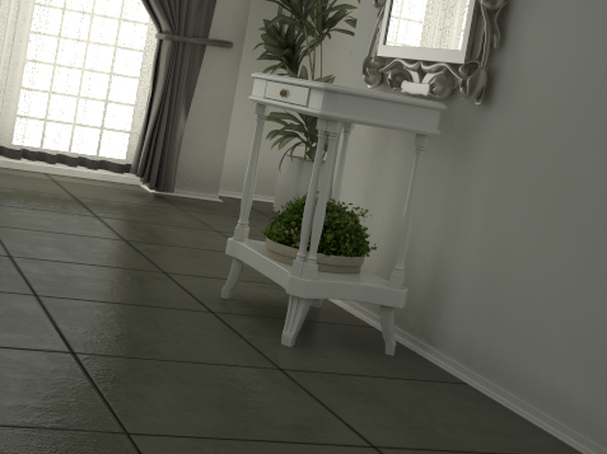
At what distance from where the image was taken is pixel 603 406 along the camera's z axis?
9.53 ft

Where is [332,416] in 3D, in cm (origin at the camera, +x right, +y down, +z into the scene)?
(7, 46, 282)

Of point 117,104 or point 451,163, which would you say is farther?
point 117,104

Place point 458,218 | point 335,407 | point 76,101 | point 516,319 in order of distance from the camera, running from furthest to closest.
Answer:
point 76,101 > point 458,218 > point 516,319 > point 335,407

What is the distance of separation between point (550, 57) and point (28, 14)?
3.81 metres

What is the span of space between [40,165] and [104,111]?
592mm

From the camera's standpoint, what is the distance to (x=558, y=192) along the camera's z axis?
3.15m

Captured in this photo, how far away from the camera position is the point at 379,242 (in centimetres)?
406

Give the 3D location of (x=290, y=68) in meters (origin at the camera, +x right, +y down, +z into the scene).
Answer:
(-0.08, -0.96, 6.71)

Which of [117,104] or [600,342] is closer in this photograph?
[600,342]

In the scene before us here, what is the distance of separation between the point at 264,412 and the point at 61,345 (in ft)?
2.00

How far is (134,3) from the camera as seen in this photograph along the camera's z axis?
6.37 meters

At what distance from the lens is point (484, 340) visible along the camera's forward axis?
341 centimetres

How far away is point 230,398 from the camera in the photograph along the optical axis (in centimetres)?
280

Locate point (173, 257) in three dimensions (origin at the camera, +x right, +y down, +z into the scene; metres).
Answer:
(-0.53, 0.12, 4.62)

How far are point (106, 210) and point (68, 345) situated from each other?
2.67m

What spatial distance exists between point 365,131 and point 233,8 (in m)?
2.72

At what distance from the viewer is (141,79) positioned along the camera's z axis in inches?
254

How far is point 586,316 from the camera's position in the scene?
3.00 m

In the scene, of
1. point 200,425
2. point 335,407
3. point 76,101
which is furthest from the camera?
point 76,101

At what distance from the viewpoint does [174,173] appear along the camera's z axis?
6.56m

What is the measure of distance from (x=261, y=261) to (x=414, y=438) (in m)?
1.10

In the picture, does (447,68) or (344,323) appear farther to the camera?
(344,323)
